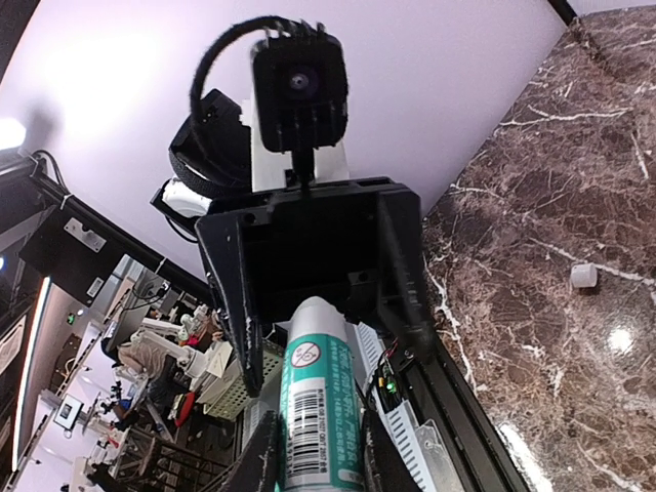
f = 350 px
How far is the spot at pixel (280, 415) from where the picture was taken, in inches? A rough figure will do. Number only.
4

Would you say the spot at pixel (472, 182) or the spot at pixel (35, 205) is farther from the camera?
spot at pixel (35, 205)

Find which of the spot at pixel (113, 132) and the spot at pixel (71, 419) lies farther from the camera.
spot at pixel (71, 419)

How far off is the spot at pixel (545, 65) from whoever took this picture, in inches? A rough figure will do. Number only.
21

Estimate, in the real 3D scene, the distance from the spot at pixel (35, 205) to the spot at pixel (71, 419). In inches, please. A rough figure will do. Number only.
98

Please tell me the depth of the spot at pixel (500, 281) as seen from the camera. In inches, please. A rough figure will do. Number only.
16

